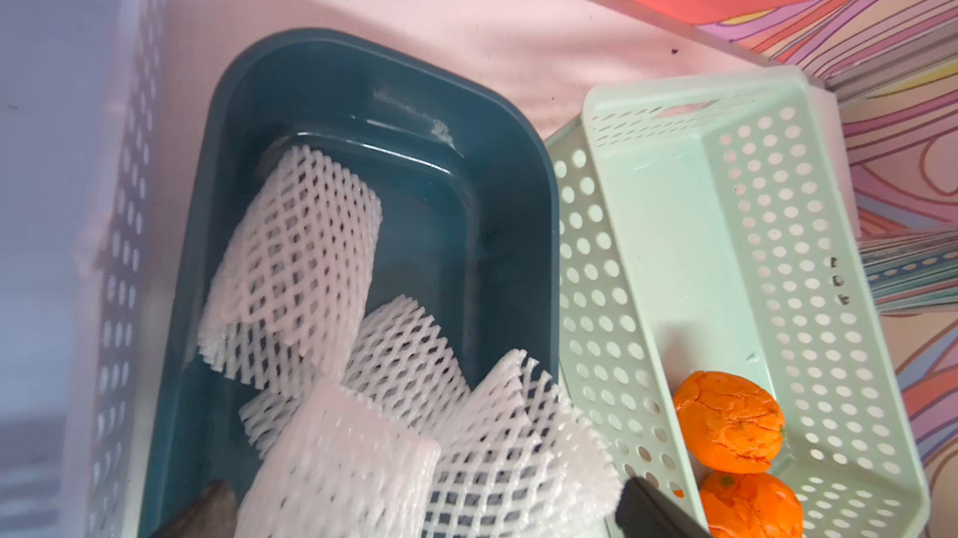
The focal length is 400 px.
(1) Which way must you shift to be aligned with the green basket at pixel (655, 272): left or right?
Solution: right
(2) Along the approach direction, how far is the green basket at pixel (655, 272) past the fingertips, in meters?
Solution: 0.232 meters ahead.
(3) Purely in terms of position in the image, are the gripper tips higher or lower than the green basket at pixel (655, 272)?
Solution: In the image, the gripper tips appear lower than the green basket at pixel (655, 272).
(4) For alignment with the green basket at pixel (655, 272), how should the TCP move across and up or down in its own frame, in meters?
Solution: Shift 0.189 meters right and 0.056 meters down.
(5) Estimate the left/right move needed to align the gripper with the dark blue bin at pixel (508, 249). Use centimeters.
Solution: 4.7 centimeters right, approximately.
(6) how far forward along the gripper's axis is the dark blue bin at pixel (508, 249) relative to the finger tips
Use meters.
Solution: 0.151 meters more.
